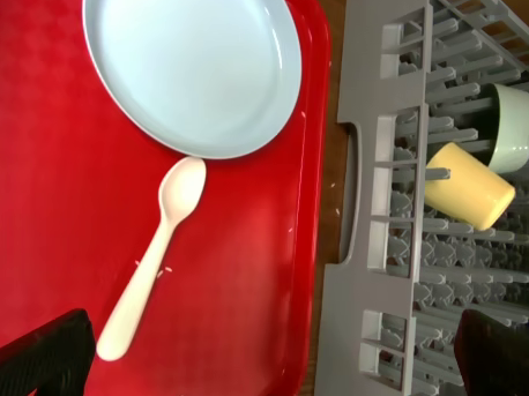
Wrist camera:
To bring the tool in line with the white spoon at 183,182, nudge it left.
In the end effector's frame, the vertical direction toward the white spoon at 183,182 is down.
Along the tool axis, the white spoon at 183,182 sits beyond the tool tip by 0.196 m.
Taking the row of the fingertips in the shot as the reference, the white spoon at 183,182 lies above it.
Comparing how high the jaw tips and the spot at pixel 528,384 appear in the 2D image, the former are higher.
